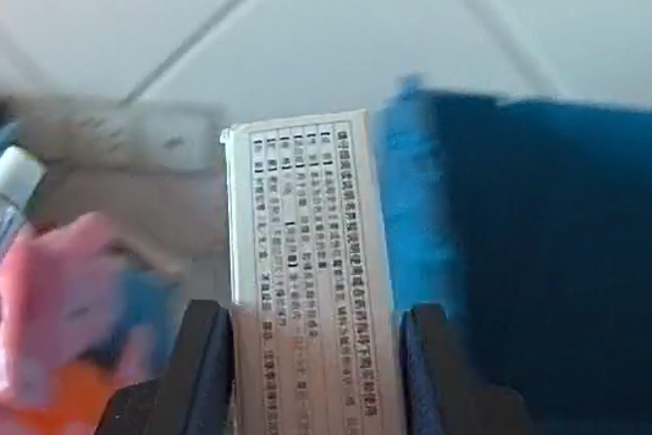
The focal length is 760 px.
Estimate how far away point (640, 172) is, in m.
0.534
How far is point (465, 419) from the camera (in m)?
0.084
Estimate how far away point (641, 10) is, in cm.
75.5
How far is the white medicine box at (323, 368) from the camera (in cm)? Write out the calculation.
True size: about 2.3 cm
Endpoints: (236, 378), (398, 361)
Size in the image = sqrt((398 - 236)^2 + (378 - 361)^2) = 163 px
Depth = focal length * true size / size in the image = 760 * 2.3 / 163 = 10.7 cm
